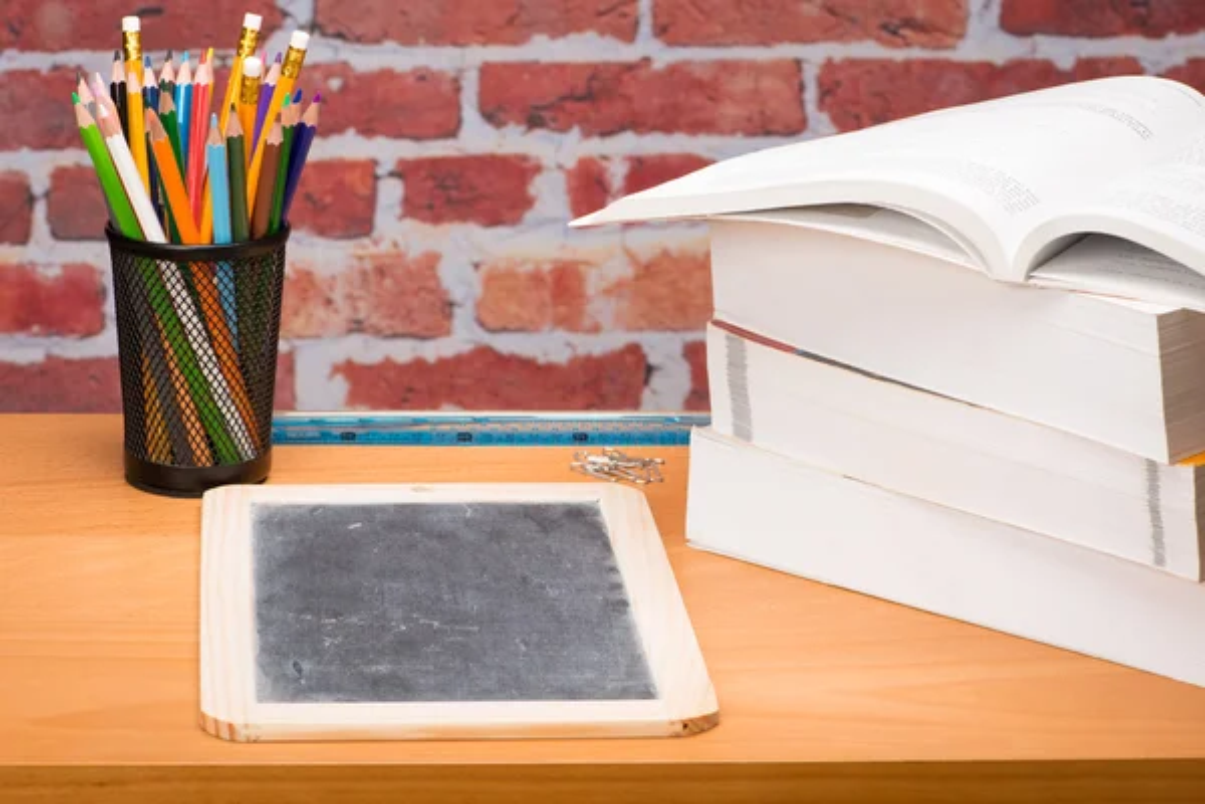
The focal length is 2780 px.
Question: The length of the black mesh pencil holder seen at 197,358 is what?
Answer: 10.3 centimetres.

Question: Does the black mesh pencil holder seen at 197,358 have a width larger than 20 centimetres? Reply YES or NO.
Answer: NO.

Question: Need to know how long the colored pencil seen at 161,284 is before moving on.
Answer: 15.4 centimetres.

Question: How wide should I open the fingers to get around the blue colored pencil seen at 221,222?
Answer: 0.7 centimetres.

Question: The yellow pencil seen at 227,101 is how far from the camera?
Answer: 114.4 centimetres.

